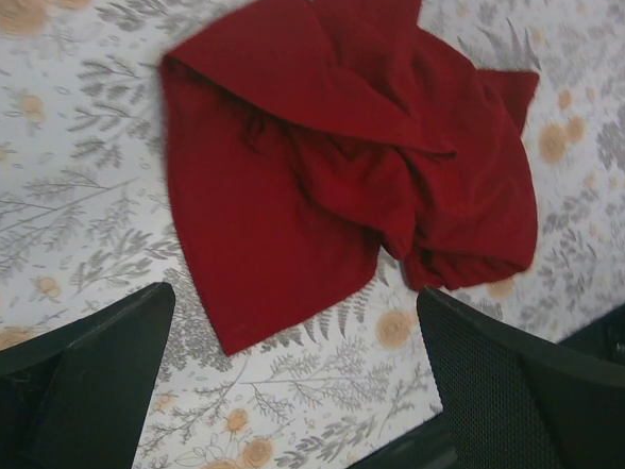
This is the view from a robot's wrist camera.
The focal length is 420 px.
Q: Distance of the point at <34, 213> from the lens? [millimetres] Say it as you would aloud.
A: Two hundred ninety-two millimetres
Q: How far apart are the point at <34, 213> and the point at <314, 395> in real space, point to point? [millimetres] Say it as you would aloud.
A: Two hundred eighty-one millimetres
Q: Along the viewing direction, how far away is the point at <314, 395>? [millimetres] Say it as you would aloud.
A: Three hundred ninety-one millimetres
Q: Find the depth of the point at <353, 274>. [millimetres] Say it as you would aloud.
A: Three hundred ninety-two millimetres
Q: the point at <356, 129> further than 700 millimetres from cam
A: No
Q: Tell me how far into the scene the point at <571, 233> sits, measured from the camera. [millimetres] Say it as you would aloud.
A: Five hundred seventeen millimetres
